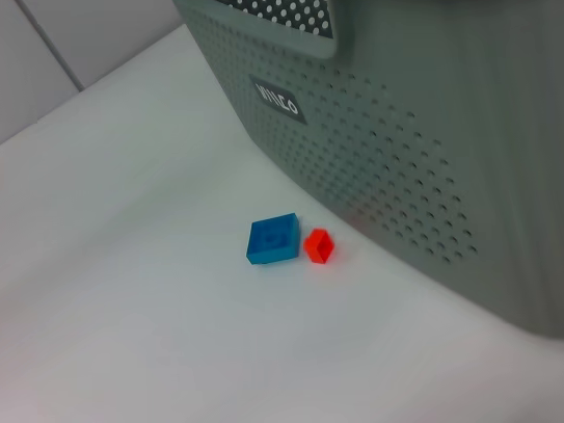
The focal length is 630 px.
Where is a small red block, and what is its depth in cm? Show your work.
Position in the image: (318, 245)
Edges: (310, 257), (328, 234)
Span in pixels = √((328 − 310)² + (257 − 234)²) = 29 px
Physical span ≈ 1.9 cm
Depth = focal length × physical span ÷ span in pixels = 630 × 1.9 ÷ 29 = 41.3 cm
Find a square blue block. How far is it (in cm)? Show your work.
Position in the image: (274, 236)
Edges: (248, 245), (299, 234)
Span in pixels = √((299 − 248)² + (245 − 234)²) = 52 px
Physical span ≈ 3.4 cm
Depth = focal length × physical span ÷ span in pixels = 630 × 3.4 ÷ 52 = 41.2 cm
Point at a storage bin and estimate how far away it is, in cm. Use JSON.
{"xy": [401, 89], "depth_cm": 23.1}
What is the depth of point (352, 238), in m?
0.392
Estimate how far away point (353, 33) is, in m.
0.228
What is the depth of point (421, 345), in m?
0.320
